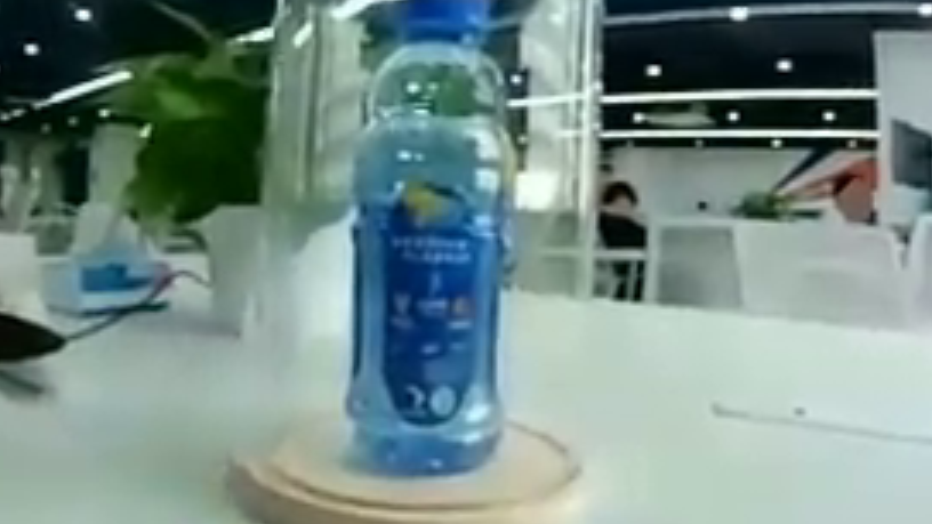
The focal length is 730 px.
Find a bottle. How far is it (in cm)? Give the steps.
Location: (426, 416)
Opposite edges: (354, 231), (505, 234)
Apparent size = √((505 - 354)² + (234 - 231)²) = 151 px
Physical size ≈ 6.2 cm
Depth = focal length · physical size / apparent size = 730 · 6.2 / 151 = 30.0 cm
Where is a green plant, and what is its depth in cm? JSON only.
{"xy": [197, 107], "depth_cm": 54.2}
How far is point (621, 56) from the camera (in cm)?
506.8
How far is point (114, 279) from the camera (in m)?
0.780
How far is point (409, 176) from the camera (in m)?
0.288
